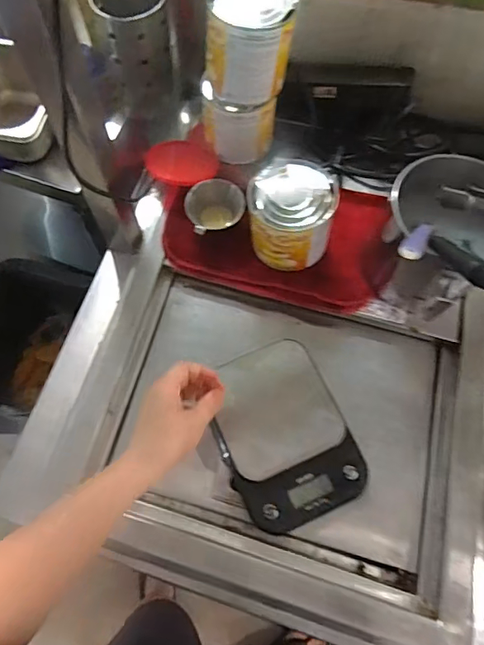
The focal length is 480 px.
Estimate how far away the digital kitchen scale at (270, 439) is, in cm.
55.5
